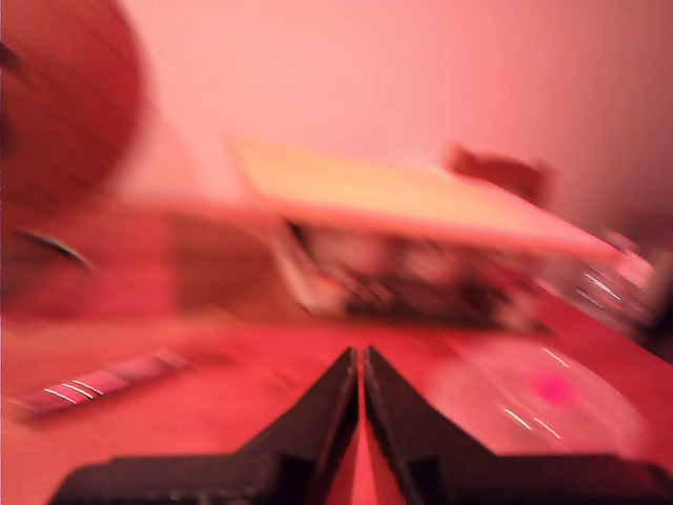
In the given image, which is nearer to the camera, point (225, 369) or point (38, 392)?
point (38, 392)

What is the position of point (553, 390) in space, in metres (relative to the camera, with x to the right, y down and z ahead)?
(0.215, 0.136, 0.502)

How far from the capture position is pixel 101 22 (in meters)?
0.350

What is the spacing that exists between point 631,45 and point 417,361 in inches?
36.98

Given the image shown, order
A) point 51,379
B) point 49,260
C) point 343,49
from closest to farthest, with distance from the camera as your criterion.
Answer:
1. point 51,379
2. point 49,260
3. point 343,49

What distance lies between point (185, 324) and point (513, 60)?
81.8 centimetres

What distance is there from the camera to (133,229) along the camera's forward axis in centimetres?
57.9

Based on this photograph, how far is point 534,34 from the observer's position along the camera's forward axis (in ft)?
3.027

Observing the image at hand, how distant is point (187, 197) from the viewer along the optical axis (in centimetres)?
73.7

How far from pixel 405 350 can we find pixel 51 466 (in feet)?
1.054

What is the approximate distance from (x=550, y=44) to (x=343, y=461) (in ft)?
3.434

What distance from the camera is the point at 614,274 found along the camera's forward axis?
91.8cm

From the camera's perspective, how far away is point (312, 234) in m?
0.510

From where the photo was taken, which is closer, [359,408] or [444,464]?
[444,464]

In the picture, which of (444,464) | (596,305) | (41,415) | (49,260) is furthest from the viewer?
(596,305)

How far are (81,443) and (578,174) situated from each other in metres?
1.103

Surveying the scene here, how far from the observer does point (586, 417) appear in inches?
18.59

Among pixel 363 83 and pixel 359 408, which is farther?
pixel 363 83

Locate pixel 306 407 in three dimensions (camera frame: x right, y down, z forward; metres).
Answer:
(-0.008, 0.029, 0.095)

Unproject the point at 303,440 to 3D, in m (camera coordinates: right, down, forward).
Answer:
(-0.008, 0.031, 0.083)

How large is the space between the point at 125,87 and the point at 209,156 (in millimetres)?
394

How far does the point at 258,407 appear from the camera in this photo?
0.360 m

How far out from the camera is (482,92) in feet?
3.081
